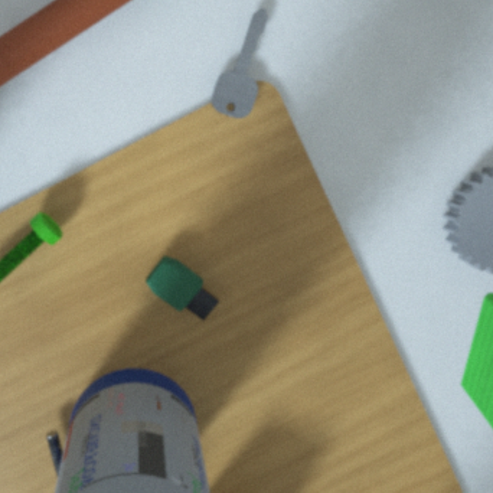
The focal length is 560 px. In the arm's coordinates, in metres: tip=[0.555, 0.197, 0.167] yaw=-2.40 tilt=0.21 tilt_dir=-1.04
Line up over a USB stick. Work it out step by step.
USB stick: pixel (180, 287)
Going straight down, the gripper lands at: (168, 195)
Offset right in the image: about 0.005 m
Offset up in the image: about -0.042 m
Image right, in the arm's axes = (cos(yaw), sin(yaw)) = (cos(-2.40), sin(-2.40)) = (-0.737, -0.675)
Image up, in the arm's axes = (-sin(yaw), cos(yaw)) = (0.675, -0.737)
Move = offset right * image right + offset up * image up = 0.005 * (-0.737, -0.675) + (-0.042) * (0.675, -0.737) = (-0.032, 0.028) m
Goal = tip + move = (0.555, 0.197) + (-0.032, 0.028) = (0.523, 0.225) m
Length of the move = sqrt((-0.032)^2 + 0.028^2) = 0.043 m
Lined up before moving (within 0.02 m)? 0.043 >= 0.02, so no
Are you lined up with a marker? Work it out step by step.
Marker: pixel (38, 36)
Going straight down, the gripper lands at: (168, 195)
Offset right in the image: about -0.055 m
Offset up in the image: about 0.068 m
Image right, in the arm's axes = (cos(yaw), sin(yaw)) = (cos(-2.40), sin(-2.40)) = (-0.737, -0.675)
Image up, in the arm's axes = (-sin(yaw), cos(yaw)) = (0.675, -0.737)
Move = offset right * image right + offset up * image up = -0.055 * (-0.737, -0.675) + 0.068 * (0.675, -0.737) = (0.086, -0.013) m
Goal = tip + move = (0.555, 0.197) + (0.086, -0.013) = (0.641, 0.184) m
Length of the move = sqrt(0.086^2 + (-0.013)^2) = 0.087 m
Lined up (within 0.02 m)? 0.087 >= 0.02, so no
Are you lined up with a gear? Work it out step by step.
Gear: pixel (485, 214)
Going straight down, the gripper lands at: (168, 195)
Offset right in the image: about 0.148 m
Offset up in the image: about -0.008 m
Image right, in the arm's axes = (cos(yaw), sin(yaw)) = (cos(-2.40), sin(-2.40)) = (-0.737, -0.675)
Image up, in the arm's axes = (-sin(yaw), cos(yaw)) = (0.675, -0.737)
Move = offset right * image right + offset up * image up = 0.148 * (-0.737, -0.675) + (-0.008) * (0.675, -0.737) = (-0.114, -0.094) m
Goal = tip + move = (0.555, 0.197) + (-0.114, -0.094) = (0.441, 0.103) m
Length of the move = sqrt((-0.114)^2 + (-0.094)^2) = 0.148 m
Lined up (within 0.02 m)? 0.148 >= 0.02, so no
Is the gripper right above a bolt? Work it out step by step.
Bolt: pixel (23, 250)
Going straight down, the gripper lands at: (168, 195)
Offset right in the image: about -0.065 m
Offset up in the image: about -0.022 m
Image right, in the arm's axes = (cos(yaw), sin(yaw)) = (cos(-2.40), sin(-2.40)) = (-0.737, -0.675)
Image up, in the arm's axes = (-sin(yaw), cos(yaw)) = (0.675, -0.737)
Move = offset right * image right + offset up * image up = -0.065 * (-0.737, -0.675) + (-0.022) * (0.675, -0.737) = (0.033, 0.060) m
Goal = tip + move = (0.555, 0.197) + (0.033, 0.060) = (0.588, 0.257) m
Length of the move = sqrt(0.033^2 + 0.060^2) = 0.068 m
Lined up (within 0.02 m)? 0.068 >= 0.02, so no
